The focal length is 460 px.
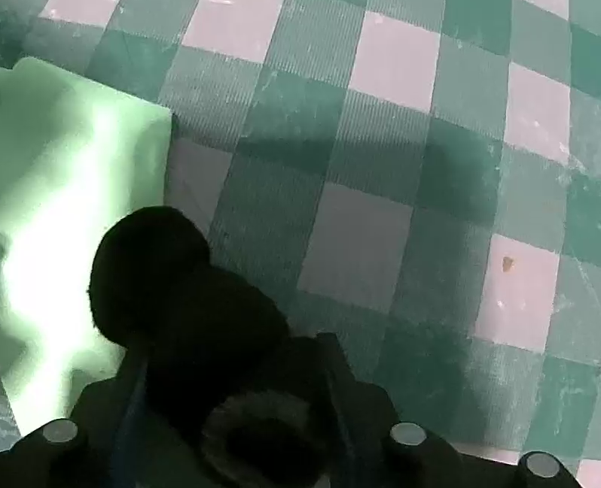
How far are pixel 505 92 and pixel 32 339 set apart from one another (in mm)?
184

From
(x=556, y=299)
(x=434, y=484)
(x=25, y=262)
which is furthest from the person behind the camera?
(x=556, y=299)

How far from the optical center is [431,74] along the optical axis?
0.510 ft

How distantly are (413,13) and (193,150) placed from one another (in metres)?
0.098

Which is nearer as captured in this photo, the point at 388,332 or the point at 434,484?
the point at 434,484

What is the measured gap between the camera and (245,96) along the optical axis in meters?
0.148

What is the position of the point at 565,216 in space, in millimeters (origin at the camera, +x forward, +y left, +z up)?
(152, -99, 9)

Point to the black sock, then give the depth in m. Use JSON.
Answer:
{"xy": [201, 316], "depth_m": 0.107}

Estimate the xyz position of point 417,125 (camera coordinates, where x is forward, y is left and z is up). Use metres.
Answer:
(0.152, -0.041, 0.040)

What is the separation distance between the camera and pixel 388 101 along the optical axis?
0.501ft

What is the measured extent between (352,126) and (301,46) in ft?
0.112

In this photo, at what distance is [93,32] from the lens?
144 mm

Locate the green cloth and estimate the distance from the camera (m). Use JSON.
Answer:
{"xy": [50, 195], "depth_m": 0.129}

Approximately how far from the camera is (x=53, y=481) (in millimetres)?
61

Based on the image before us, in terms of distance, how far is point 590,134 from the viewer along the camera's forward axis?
0.158 m

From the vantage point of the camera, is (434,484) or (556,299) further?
(556,299)

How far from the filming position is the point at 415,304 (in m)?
0.142

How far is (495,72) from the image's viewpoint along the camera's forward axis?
0.517 ft

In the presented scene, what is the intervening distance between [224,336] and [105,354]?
0.045 meters
